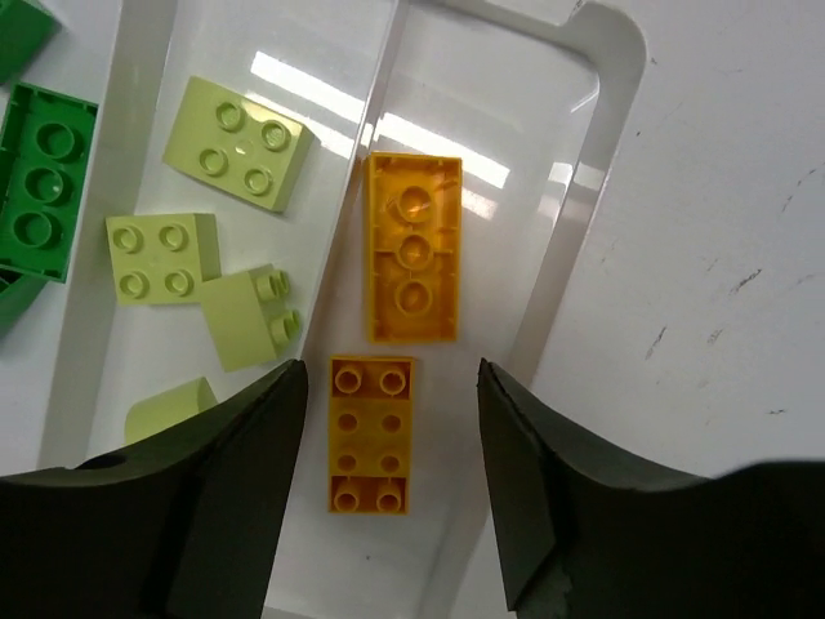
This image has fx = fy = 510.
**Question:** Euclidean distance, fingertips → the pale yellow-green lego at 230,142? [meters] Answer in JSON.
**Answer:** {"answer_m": 0.096}

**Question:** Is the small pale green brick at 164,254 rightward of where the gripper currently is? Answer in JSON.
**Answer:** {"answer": false}

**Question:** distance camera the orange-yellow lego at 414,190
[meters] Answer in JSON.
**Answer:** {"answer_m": 0.174}

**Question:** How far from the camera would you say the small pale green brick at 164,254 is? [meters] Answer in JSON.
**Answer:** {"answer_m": 0.177}

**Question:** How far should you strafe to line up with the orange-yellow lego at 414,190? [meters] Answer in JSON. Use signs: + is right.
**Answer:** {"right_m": 0.006}

